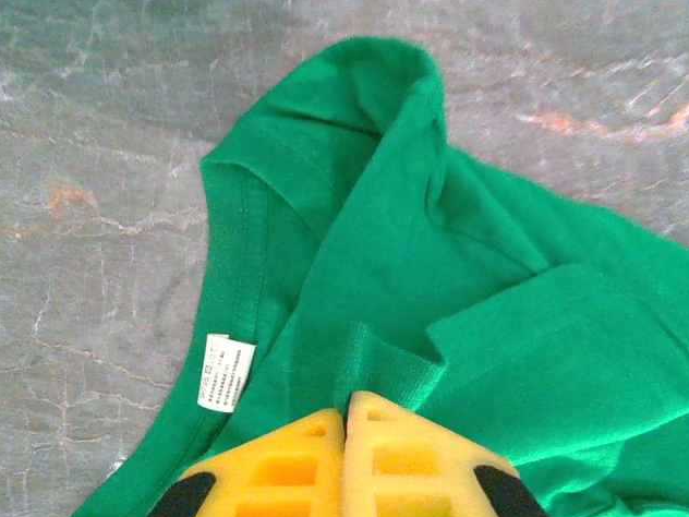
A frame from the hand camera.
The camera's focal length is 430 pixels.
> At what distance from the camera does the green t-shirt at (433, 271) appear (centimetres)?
18.9 cm, roughly.
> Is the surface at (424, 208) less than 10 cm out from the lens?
nope
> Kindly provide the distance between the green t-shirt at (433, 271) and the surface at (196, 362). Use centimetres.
Roughly 11.1 cm in a straight line.
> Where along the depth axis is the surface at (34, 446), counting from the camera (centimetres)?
Its depth is about 17.5 cm.
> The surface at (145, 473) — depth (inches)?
Maybe 7.0 in.
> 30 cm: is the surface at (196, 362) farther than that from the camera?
nope
